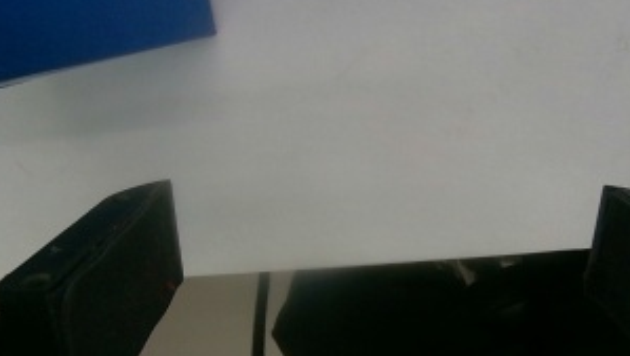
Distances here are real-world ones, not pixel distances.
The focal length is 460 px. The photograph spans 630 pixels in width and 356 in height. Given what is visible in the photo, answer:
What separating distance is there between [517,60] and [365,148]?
0.091 meters

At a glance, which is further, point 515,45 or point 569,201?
point 569,201

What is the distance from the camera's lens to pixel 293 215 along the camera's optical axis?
0.881 feet

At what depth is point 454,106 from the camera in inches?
9.43

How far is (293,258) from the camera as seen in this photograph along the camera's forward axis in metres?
0.279

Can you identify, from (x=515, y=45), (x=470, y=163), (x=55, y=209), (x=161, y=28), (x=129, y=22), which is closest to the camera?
(x=129, y=22)

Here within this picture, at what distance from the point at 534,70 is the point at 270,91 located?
5.41 inches

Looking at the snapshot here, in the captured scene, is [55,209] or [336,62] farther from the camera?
[55,209]

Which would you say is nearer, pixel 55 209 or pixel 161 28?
pixel 161 28

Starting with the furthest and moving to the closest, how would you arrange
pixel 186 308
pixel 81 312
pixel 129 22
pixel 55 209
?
pixel 186 308
pixel 55 209
pixel 129 22
pixel 81 312

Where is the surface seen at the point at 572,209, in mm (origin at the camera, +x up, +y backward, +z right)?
(-18, -256, 148)

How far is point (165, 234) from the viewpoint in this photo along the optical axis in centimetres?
8.9

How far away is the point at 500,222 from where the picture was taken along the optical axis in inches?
10.30

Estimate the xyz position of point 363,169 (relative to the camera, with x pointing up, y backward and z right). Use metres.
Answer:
(0.005, -0.256, 0.027)

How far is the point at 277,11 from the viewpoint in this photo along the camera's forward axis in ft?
0.748

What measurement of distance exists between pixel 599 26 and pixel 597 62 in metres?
0.018

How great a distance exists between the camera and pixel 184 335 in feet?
3.471

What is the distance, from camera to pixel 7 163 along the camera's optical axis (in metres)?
0.268

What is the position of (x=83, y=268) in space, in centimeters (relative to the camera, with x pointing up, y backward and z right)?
(-1.2, -6.4, -3.2)

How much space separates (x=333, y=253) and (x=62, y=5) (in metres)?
0.200

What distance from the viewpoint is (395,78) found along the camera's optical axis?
236mm

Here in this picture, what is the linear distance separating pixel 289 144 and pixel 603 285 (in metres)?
0.184

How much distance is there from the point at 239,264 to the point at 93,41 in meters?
0.183
